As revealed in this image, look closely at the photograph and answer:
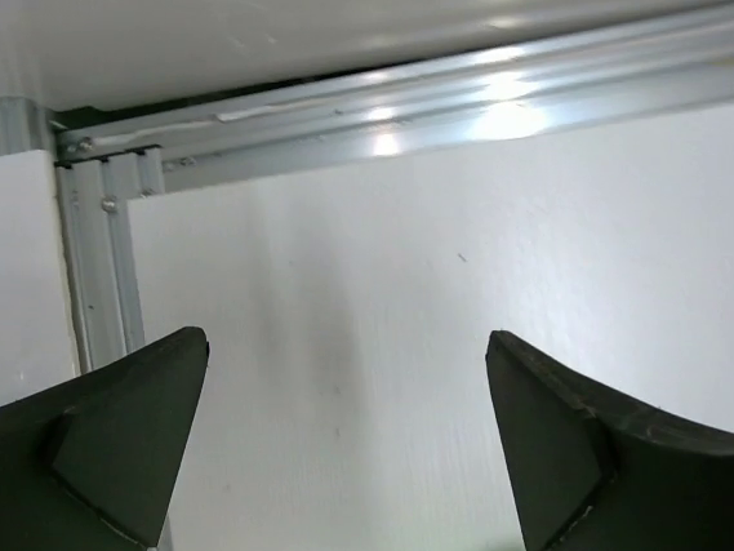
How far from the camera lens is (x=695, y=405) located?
32.2 centimetres

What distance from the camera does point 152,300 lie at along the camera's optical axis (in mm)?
356

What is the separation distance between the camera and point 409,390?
33.8cm

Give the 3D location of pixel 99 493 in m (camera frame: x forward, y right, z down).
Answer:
(0.092, -0.050, 0.040)

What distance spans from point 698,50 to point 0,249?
1.645 feet

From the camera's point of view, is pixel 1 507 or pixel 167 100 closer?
pixel 1 507

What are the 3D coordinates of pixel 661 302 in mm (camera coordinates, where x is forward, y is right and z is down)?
(326, 190, 18)

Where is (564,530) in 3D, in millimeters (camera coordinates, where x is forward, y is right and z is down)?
(89, 35, 46)

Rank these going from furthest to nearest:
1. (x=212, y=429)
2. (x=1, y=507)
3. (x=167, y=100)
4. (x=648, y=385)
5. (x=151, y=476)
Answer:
(x=167, y=100) → (x=212, y=429) → (x=648, y=385) → (x=151, y=476) → (x=1, y=507)

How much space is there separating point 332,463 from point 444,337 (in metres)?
0.115

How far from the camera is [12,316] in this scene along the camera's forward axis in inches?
13.94

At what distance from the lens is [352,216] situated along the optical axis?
34.6 centimetres

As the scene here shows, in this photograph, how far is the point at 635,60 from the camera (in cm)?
34.2

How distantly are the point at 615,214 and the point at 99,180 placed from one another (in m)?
0.365

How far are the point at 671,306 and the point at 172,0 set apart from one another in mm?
356

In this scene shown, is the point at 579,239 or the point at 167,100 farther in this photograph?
the point at 167,100

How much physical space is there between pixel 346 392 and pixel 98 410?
25.8 cm

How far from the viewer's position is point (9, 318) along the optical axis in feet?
1.162

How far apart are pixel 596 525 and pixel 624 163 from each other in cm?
30.9

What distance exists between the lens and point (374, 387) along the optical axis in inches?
13.39

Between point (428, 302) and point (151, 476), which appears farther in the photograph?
point (428, 302)

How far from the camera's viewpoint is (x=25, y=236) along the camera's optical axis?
356 mm

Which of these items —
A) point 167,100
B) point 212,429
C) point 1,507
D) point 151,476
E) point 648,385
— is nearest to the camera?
point 1,507
